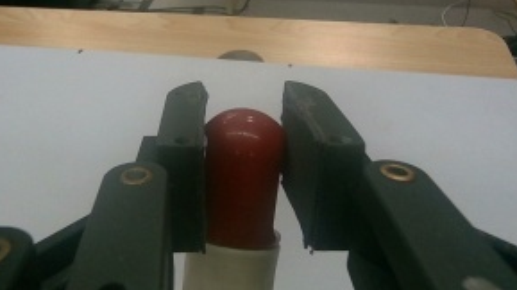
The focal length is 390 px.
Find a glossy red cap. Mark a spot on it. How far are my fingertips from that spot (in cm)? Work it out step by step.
Where the fingertips would meet: pixel (246, 148), depth ≈ 11.2 cm
Glossy red cap: pixel (244, 133), depth ≈ 9.1 cm
Forward = object depth − fingertip depth = 9.1 − 11.2 = -2.1 cm
Right of the fingertips ≈ -0.2 cm
Down from the fingertips ≈ -0.5 cm
Total distance = √(forward² + right² + down²) = √((-2.1)² + (-0.2)² + (-0.5)²) = 2.2 cm
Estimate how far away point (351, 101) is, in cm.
30.3
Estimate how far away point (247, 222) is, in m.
0.093
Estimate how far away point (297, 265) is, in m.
0.217
